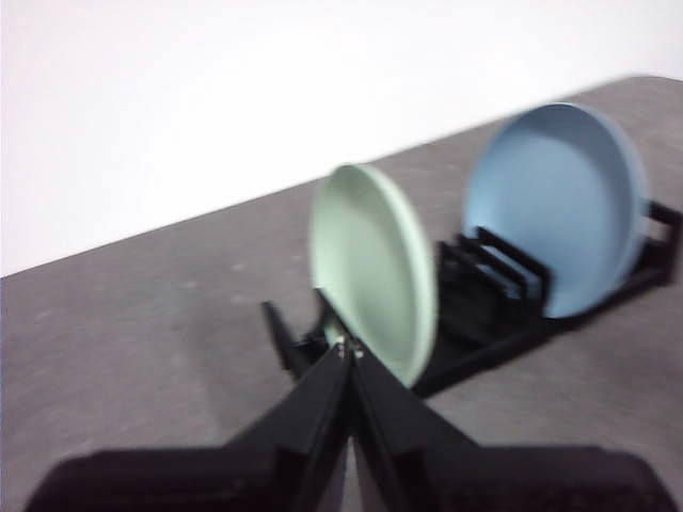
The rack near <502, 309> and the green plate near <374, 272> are 0.121m apart.
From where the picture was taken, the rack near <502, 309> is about 0.438m away.
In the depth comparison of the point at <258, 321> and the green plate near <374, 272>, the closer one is the green plate near <374, 272>.
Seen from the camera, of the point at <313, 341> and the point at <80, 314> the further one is the point at <80, 314>.
